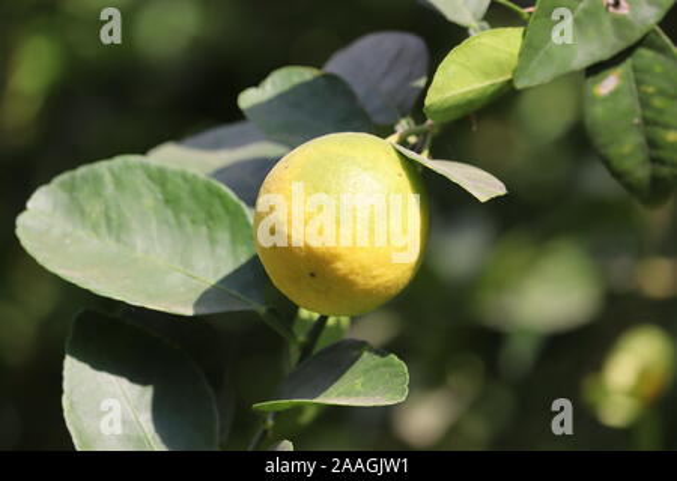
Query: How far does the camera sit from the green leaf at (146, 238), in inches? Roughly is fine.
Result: 20
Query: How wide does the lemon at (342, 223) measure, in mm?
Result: 50
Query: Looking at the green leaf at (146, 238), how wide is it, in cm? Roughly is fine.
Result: 4
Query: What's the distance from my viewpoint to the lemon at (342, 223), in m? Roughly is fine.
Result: 0.44
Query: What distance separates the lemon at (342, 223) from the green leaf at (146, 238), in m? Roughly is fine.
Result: 0.09
